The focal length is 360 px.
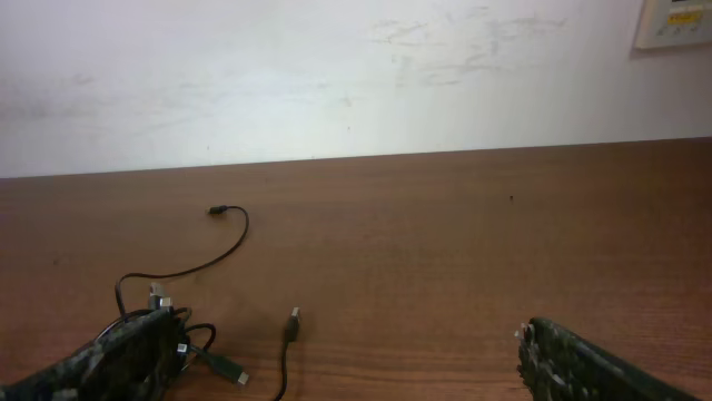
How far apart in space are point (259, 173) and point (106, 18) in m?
0.341

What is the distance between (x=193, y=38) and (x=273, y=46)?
13.1cm

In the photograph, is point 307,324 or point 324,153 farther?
point 324,153

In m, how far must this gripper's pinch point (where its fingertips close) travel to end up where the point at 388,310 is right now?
0.245

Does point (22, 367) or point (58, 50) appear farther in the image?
point (58, 50)

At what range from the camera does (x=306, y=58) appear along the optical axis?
56.6 centimetres

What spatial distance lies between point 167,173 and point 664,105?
834 mm

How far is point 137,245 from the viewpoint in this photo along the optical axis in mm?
467

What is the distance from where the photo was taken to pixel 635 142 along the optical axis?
0.568m

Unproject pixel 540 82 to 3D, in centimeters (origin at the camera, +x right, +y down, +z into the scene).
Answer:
(28.5, -17.7, 54.5)

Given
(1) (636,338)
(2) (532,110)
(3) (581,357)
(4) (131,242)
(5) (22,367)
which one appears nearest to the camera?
(3) (581,357)

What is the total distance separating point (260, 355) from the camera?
30.1cm

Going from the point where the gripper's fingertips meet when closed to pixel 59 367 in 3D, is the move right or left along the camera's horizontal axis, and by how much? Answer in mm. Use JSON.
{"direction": "left", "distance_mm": 51}

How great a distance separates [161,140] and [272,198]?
0.289m

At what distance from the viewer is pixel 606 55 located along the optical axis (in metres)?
0.515

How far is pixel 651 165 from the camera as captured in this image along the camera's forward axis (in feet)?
1.645

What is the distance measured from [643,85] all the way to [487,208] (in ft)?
1.071

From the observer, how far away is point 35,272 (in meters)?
0.441

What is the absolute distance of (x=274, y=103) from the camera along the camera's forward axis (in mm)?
609

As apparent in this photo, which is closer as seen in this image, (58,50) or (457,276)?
(457,276)

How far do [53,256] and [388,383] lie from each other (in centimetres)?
46.9

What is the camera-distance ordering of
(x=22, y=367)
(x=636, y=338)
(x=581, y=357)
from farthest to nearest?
(x=22, y=367) → (x=636, y=338) → (x=581, y=357)

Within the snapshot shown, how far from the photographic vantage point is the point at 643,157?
0.523 meters

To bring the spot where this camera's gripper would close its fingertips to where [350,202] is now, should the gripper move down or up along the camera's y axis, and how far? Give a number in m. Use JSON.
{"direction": "up", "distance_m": 0.031}

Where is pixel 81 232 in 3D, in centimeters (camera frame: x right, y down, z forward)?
(-39.1, 4.8, 51.6)

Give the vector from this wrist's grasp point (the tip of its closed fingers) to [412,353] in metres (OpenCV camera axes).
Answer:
(0.048, 0.088, 0.192)

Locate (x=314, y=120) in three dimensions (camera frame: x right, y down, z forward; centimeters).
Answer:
(-6.6, -13.4, 61.7)
